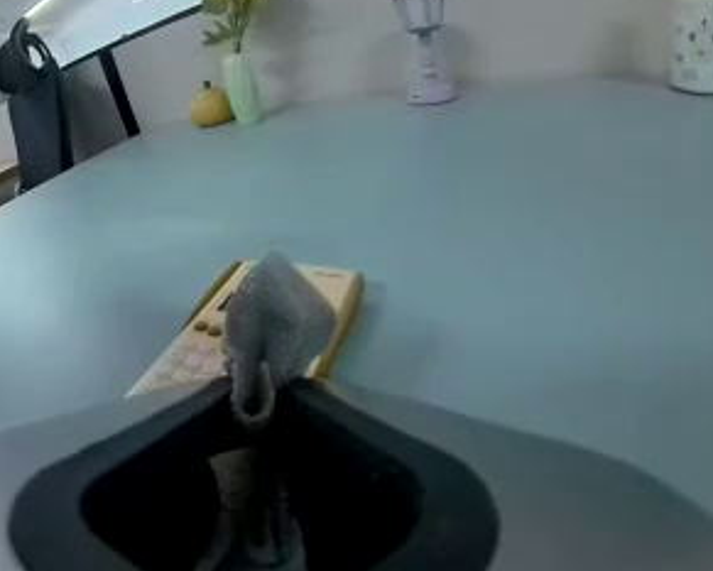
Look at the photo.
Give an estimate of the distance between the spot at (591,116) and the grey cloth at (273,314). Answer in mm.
434 millimeters.
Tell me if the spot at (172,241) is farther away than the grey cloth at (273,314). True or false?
True.
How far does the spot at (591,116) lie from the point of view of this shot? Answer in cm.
36.7 centimeters.
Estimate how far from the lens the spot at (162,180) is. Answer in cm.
41.5 centimeters.
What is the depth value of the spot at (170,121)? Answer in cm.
76.0 centimeters.
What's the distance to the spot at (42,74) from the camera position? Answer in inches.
23.2 inches.
